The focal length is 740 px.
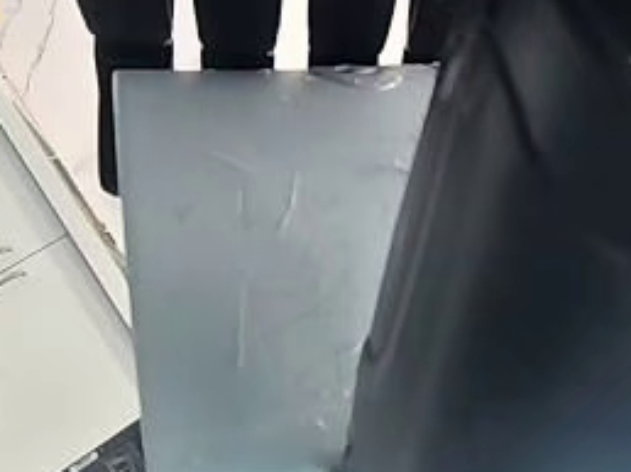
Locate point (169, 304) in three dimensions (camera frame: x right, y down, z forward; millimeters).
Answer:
(-21, 9, 111)

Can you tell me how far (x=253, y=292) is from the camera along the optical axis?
0.112m

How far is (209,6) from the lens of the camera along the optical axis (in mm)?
115

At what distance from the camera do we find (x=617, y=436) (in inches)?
2.37

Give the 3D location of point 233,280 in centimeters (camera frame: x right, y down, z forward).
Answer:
(-1.2, 0.6, 11.1)

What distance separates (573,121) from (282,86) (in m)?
0.068

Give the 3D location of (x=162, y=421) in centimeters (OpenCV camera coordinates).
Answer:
(-2.2, 2.7, 11.5)

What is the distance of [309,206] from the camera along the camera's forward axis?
0.112 meters

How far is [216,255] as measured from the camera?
111 mm

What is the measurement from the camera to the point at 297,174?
0.112m

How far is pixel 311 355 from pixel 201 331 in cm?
1.7

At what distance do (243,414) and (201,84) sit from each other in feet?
0.162

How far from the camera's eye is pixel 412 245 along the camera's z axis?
0.213ft

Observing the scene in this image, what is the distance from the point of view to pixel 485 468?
0.213 feet

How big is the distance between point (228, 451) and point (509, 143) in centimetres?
7.9

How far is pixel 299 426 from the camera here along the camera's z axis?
11.6 cm

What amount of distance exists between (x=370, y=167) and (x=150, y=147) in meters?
0.033

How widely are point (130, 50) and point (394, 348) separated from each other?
0.075 meters
